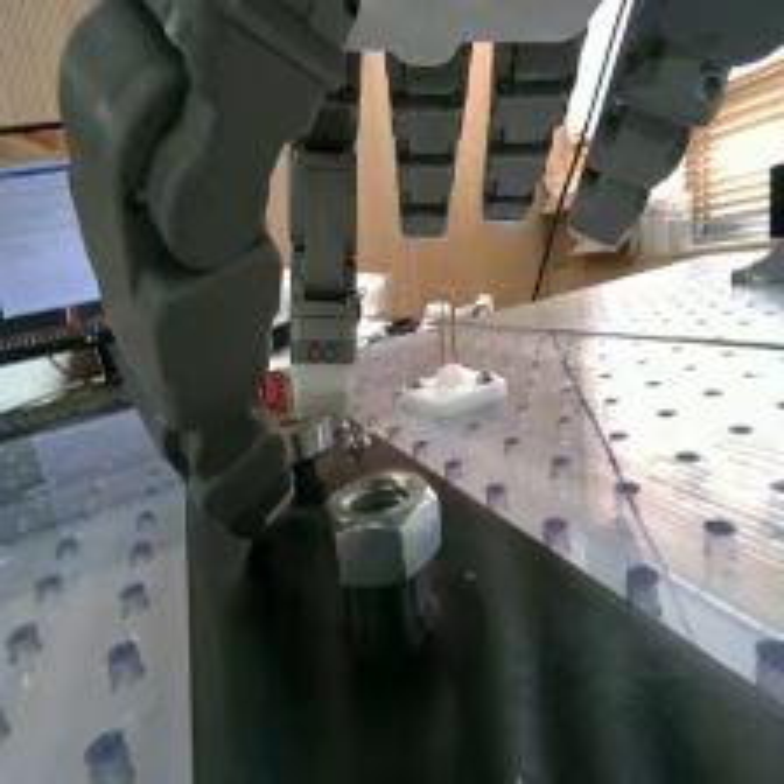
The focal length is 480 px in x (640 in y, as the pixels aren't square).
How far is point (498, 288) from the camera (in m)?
3.15
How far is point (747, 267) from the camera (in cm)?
39.1
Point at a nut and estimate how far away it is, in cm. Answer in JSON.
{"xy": [386, 523], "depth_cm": 7.7}
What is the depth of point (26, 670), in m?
0.11
